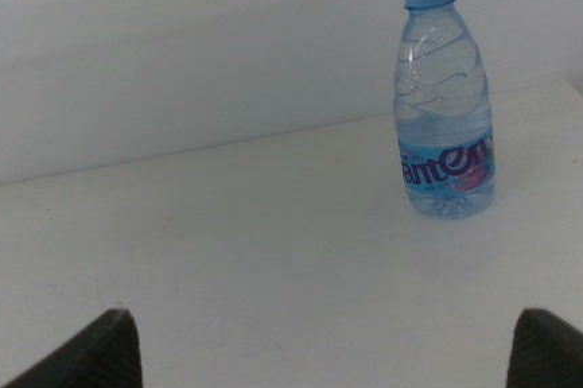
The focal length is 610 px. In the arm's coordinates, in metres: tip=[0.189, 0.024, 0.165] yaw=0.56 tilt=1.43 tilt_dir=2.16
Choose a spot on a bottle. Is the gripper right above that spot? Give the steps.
Bottle: at (443, 113)
Where the gripper would land: below the picture
Gap right in the picture ≈ 0.076 m
Gap up in the picture ≈ 0.284 m
Picture right, in the arm's axes = (cos(yaw), sin(yaw)) = (cos(0.56), sin(0.56)) = (0.847, 0.531)
Picture up, in the arm's axes = (-sin(yaw), cos(yaw)) = (-0.531, 0.847)
Move = gap right · picture right + gap up · picture up = 0.076 · (0.847, 0.531) + 0.284 · (-0.531, 0.847) = (-0.086, 0.281) m
Target = tip + move = (0.189, 0.024) + (-0.086, 0.281) = (0.103, 0.305) m
Length of the move = √((-0.086)² + 0.281²) = 0.294 m
Lined up (within 0.02 m)? 0.294 ≥ 0.02, so no
